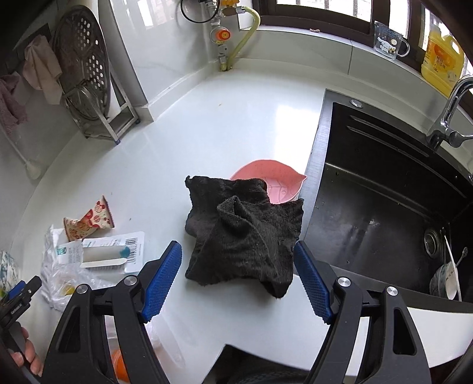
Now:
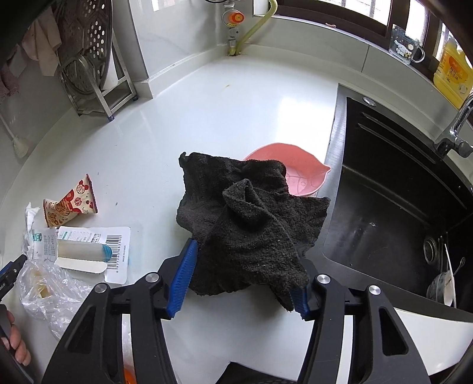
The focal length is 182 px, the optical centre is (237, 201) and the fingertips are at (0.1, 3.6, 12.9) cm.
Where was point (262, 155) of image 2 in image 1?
[250, 170]
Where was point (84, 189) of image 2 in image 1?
[102, 208]
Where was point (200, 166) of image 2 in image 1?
[201, 186]
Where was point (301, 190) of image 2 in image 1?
[281, 198]
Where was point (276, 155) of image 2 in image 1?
[260, 170]
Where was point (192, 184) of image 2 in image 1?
[197, 200]
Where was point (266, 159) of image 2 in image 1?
[249, 177]
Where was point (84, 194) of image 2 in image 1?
[102, 213]
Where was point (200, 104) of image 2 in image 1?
[197, 125]
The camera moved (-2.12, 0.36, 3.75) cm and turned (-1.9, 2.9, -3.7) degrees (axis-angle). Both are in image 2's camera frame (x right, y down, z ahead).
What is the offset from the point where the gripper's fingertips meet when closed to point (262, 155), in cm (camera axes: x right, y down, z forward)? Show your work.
Match in image 1: (250, 170)
Lens distortion: too large to triangulate
Depth by eye ≈ 17.6 cm
Right of the camera ≈ 2.5 cm
Down from the camera ≈ -4.6 cm
Offset = (right, down, depth) - fingertips = (2.5, -4.6, 17.6) - (0.1, 3.6, 12.9) = (2.4, -8.2, 4.7) cm
Would the fingertips close on that exact spot? no
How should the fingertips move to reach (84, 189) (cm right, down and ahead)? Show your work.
Match in image 1: (102, 208)
Lens distortion: too large to triangulate
Depth by eye ≈ 15.7 cm
Right of the camera ≈ -17.9 cm
Down from the camera ≈ -1.4 cm
Offset = (right, down, depth) - fingertips = (-17.9, -1.4, 15.7) - (0.1, 3.6, 12.9) = (-18.0, -5.0, 2.8) cm
Would the fingertips close on that exact spot? no
